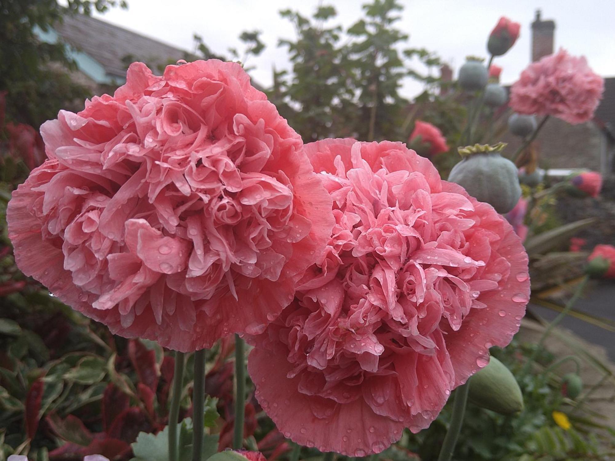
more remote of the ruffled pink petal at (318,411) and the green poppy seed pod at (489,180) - the green poppy seed pod
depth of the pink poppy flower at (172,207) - 19.3 cm
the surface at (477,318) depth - 22.8 cm
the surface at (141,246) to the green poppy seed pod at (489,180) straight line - 17.3 cm
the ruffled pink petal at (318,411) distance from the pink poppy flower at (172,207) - 9.2 cm
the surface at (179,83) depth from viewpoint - 20.2 cm
